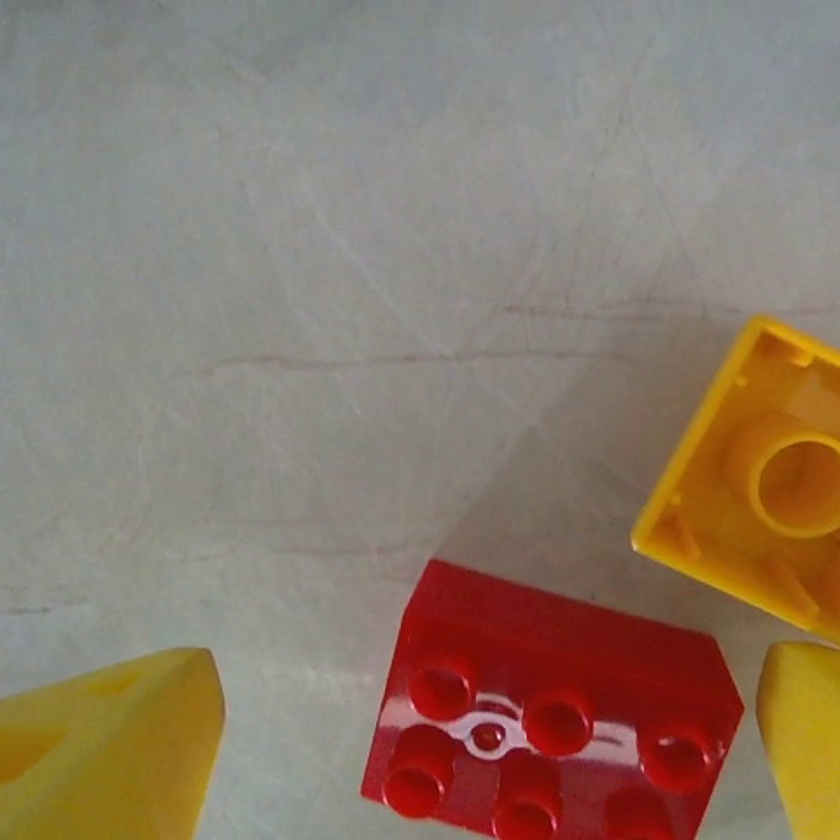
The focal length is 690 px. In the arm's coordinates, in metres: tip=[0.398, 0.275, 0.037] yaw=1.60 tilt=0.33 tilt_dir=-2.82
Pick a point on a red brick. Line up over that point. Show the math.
Red brick: at (546, 718)
Where the gripper would land: (487, 681)
Error right in the picture ≈ 0.008 m
Error up in the picture ≈ -0.004 m
Picture right, in the arm's axes = (cos(yaw), sin(yaw)) = (cos(1.60), sin(1.60)) = (-0.029, 1.000)
Picture up, in the arm's axes = (-sin(yaw), cos(yaw)) = (-1.000, -0.029)
Move = error right × picture right + error up × picture up = 0.008 × (-0.029, 1.000) + (-0.004) × (-1.000, -0.029) = (0.004, 0.008) m
Target = tip + move = (0.398, 0.275) + (0.004, 0.008) = (0.402, 0.283) m
Distance to move = √(0.004² + 0.008²) = 0.009 m
Lined up before moving (within 0.02 m)? 0.009 < 0.02, so yes
